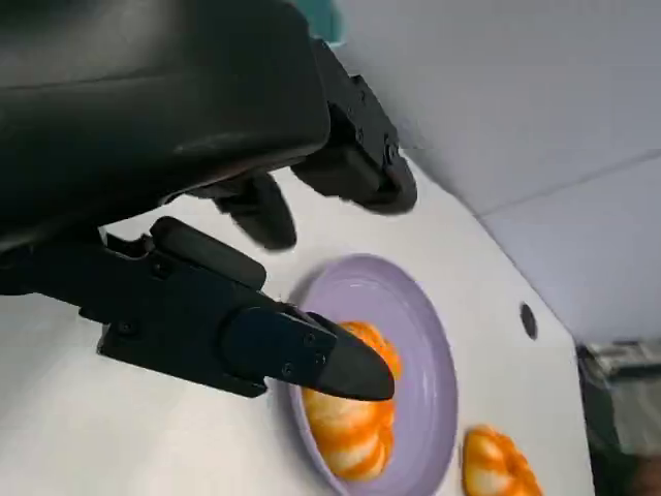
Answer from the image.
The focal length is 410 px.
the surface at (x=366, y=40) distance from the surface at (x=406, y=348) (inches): 14.2
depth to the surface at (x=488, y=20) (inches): 17.3
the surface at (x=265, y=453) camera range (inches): 10.3
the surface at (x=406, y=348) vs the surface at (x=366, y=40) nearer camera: surface at (x=406, y=348)
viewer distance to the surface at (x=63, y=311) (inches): 8.3
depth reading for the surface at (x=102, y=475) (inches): 7.9
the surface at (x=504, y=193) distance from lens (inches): 23.6
